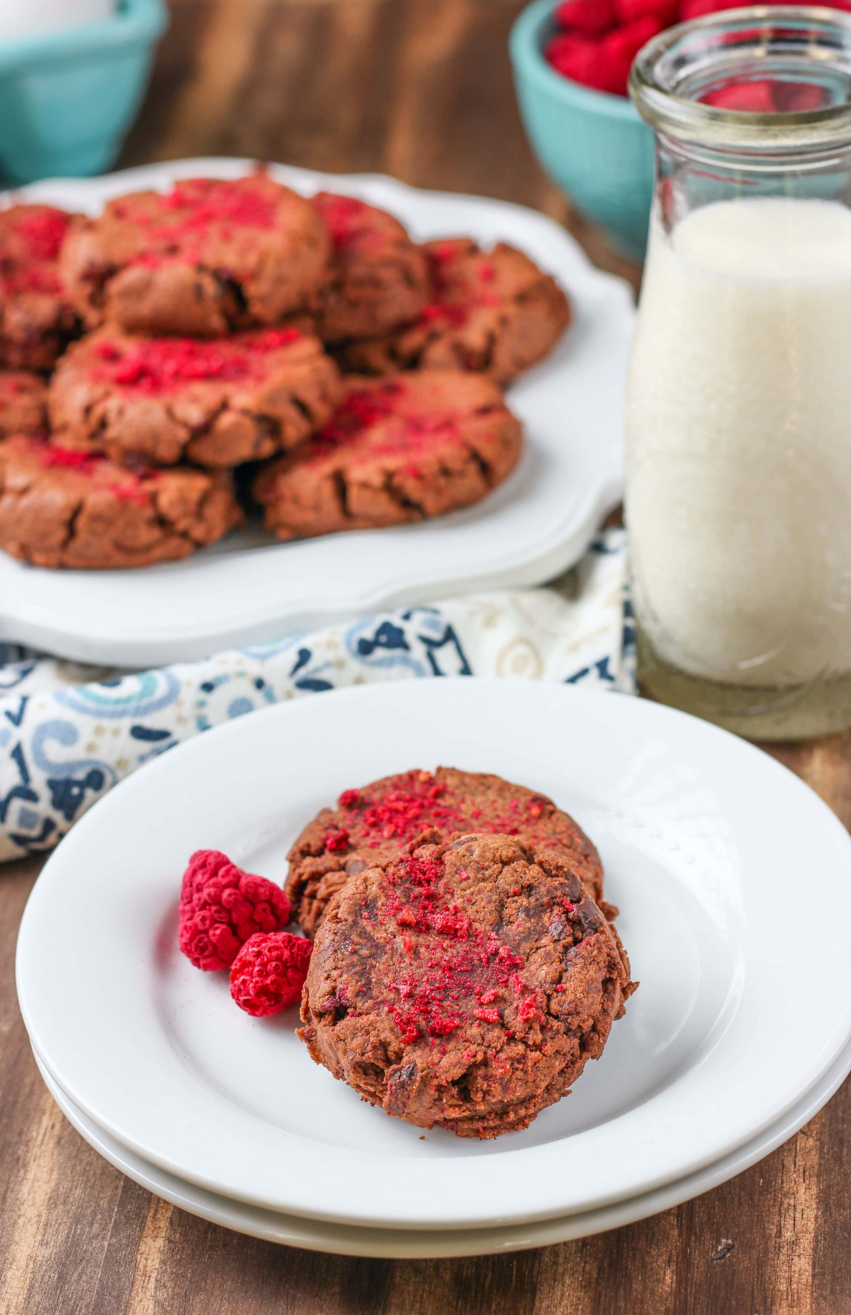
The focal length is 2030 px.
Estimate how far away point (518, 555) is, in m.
0.54
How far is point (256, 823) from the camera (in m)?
0.45
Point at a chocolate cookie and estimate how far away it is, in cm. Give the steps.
Position in the image: (464, 984)
Endpoints: (304, 1023), (620, 947)
Span in pixels = √((620 - 304)² + (1023 - 947)²) = 325 px
Actual span ≈ 6.1 cm
Depth = focal length × actual span / span in pixels = 2030 × 6.1 / 325 = 38.1 cm
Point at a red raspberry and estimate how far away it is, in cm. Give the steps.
Position in the image: (225, 909)
Endpoints: (187, 958), (251, 875)
Span in pixels = √((251 - 187)² + (958 - 875)²) = 105 px
Actual span ≈ 2.2 cm
Depth = focal length × actual span / span in pixels = 2030 × 2.2 / 105 = 42.5 cm
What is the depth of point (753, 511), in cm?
46.8
